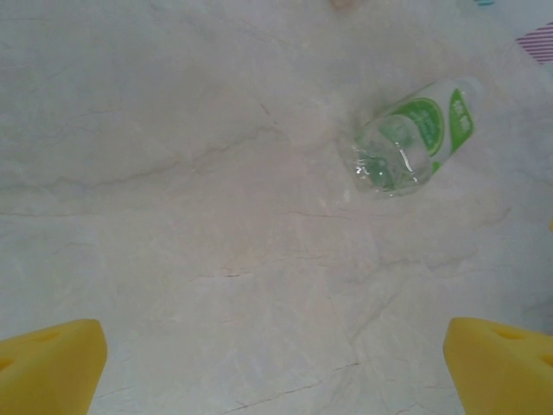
fingertips to the bottle	187 millimeters
fingertips to the green label at x=461, y=125	248 millimeters
